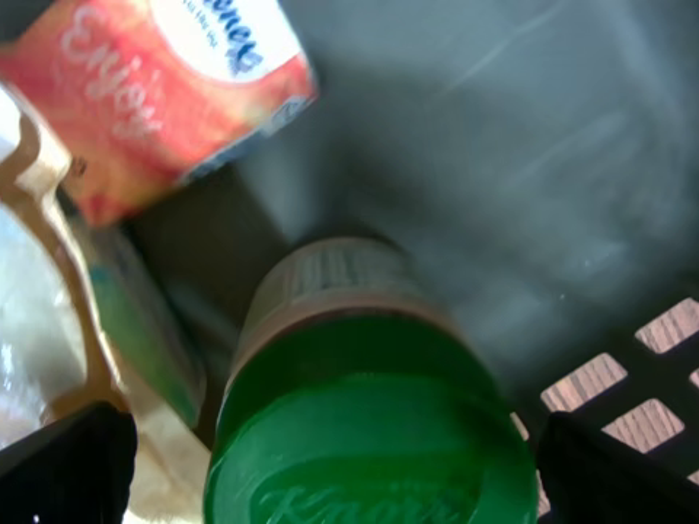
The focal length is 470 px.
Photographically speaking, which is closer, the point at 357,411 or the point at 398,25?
the point at 357,411

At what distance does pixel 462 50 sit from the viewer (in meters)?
0.14

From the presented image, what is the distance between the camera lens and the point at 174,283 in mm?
161

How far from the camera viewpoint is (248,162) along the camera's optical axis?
5.88 inches

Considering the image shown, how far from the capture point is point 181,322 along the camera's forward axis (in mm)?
165

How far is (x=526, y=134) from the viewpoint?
0.500ft

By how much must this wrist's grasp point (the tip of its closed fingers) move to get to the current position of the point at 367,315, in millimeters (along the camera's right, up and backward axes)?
(8, 23, -1)

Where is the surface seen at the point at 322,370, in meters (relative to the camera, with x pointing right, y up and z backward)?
(-0.005, -0.019, -0.081)

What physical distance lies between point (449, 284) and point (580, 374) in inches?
2.02

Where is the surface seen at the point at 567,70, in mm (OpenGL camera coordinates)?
(67, 59, -147)

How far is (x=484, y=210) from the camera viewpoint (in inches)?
6.27

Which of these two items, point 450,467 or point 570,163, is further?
point 570,163

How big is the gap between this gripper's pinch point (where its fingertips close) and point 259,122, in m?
0.08

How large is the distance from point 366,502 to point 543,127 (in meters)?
0.12

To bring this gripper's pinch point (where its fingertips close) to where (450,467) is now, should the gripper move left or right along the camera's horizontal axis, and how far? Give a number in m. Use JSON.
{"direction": "right", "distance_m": 0.022}

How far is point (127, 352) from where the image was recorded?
0.12m

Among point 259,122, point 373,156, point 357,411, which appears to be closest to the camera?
point 357,411

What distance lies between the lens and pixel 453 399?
0.08 metres

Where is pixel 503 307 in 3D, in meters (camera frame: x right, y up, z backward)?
(0.054, -0.016, -0.170)

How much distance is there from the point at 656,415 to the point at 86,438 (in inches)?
5.61

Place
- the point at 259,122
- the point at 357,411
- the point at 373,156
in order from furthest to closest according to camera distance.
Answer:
the point at 373,156, the point at 259,122, the point at 357,411

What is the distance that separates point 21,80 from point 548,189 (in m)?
0.15

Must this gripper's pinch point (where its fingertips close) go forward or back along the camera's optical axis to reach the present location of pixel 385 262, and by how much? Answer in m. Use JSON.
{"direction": "forward", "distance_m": 0.040}

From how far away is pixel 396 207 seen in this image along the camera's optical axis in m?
0.16

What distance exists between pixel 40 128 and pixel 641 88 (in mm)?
166

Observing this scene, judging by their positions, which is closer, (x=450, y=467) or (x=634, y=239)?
(x=450, y=467)

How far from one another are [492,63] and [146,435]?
5.64 inches
